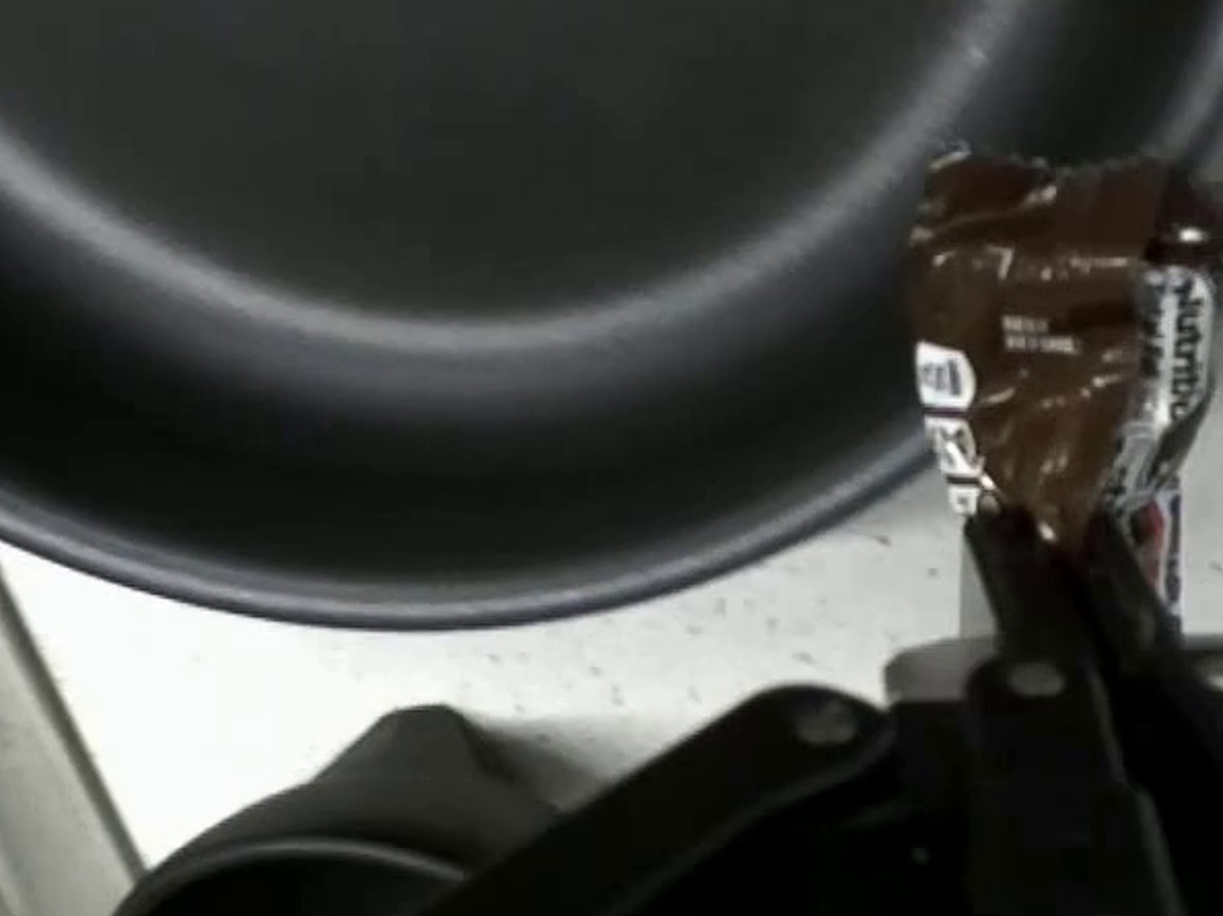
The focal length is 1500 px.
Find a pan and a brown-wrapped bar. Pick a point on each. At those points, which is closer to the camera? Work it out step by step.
Pan: at (328, 101), depth ≈ 26.0 cm
Brown-wrapped bar: at (1051, 305), depth ≈ 15.2 cm
Depths: 15.2 < 26.0
Closer: brown-wrapped bar
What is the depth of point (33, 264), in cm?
26.9
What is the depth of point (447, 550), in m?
0.25
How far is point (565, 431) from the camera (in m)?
0.27
